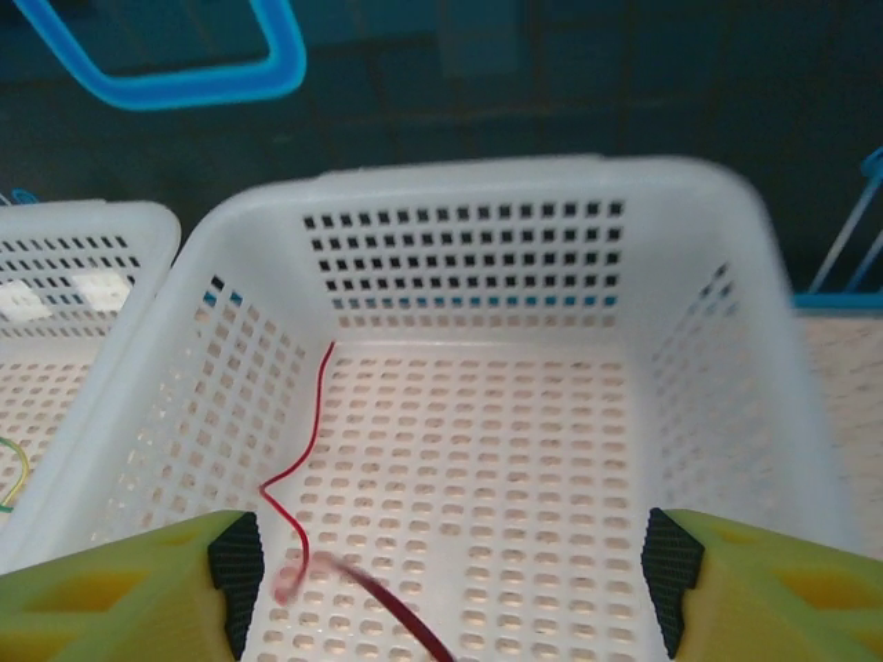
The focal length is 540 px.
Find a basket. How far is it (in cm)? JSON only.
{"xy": [569, 355], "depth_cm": 30.7}
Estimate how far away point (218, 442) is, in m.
0.263
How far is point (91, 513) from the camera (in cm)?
20.4
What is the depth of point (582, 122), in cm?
25.1
